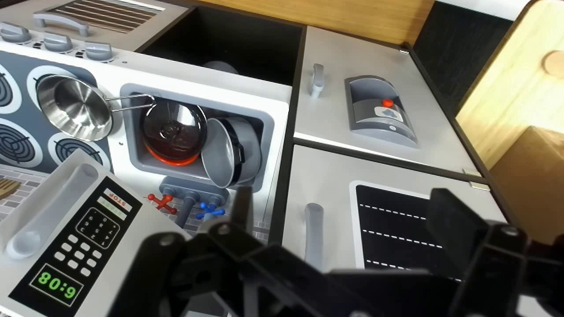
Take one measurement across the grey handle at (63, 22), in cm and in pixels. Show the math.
Physical size ≈ 10.4 cm
Opposite edges: (33, 16), (88, 28)
Apparent size = √((88 - 33)² + (28 - 16)²) = 56 px
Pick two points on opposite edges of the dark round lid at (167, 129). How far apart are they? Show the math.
Physical size ≈ 11.2 cm
Opposite edges: (142, 125), (205, 136)
Apparent size = √((205 - 142)² + (136 - 125)²) = 64 px
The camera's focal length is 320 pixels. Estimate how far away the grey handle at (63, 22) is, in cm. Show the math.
Distance = focal length · physical size / apparent size = 320 · 10.4 / 56 = 59.4 cm
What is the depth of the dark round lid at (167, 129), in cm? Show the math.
Distance = focal length · physical size / apparent size = 320 · 11.2 / 64 = 56.0 cm
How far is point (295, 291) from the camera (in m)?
0.081
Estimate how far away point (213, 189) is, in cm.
61.6
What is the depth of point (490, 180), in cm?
46.7
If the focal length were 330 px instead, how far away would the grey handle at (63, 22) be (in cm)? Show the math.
Distance = focal length · physical size / apparent size = 330 · 10.4 / 56 = 61.3 cm
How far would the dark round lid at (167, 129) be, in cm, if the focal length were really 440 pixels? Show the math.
Distance = focal length · physical size / apparent size = 440 · 11.2 / 64 = 77.0 cm
